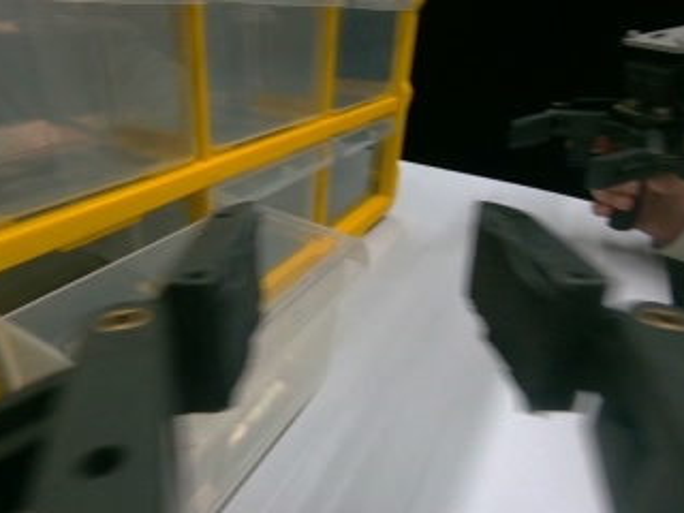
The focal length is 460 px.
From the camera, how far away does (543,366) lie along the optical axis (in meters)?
0.08

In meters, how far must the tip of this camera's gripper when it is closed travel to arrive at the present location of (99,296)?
0.13

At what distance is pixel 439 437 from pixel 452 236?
0.25m

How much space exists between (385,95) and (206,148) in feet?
0.74

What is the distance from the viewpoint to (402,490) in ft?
0.70

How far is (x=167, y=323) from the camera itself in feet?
0.25

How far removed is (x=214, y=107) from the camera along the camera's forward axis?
0.23 m

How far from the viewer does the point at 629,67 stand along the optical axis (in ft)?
1.25

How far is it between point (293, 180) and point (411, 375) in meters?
0.14

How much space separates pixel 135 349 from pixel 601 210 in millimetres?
466

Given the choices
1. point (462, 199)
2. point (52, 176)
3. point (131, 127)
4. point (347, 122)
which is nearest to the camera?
point (52, 176)

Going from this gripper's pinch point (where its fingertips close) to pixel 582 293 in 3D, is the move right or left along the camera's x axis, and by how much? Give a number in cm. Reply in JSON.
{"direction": "right", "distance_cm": 3.1}

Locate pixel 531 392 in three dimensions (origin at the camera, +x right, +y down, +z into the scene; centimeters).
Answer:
(3.5, 2.5, 8.5)

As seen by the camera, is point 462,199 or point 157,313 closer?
point 157,313

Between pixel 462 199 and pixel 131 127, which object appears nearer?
pixel 131 127

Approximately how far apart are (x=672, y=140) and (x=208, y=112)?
1.114ft

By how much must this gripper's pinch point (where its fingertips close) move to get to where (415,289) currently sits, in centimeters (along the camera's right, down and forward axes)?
(4.9, 2.0, 25.3)

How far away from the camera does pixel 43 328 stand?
6.64 inches

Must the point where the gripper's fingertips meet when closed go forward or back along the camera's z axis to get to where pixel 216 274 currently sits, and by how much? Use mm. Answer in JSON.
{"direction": "back", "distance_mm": 34}

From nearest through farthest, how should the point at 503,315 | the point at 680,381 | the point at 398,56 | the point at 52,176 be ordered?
the point at 680,381, the point at 503,315, the point at 52,176, the point at 398,56

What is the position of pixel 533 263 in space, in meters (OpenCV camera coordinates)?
(0.034, 0.001, 0.084)

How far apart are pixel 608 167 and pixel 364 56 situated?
7.72 inches

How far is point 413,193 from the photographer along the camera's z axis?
0.55 meters

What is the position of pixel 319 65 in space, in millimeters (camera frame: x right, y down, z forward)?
(-15, -127, 305)

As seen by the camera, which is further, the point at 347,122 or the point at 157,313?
the point at 347,122

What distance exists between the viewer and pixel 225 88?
0.23 m

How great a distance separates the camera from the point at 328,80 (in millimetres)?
318
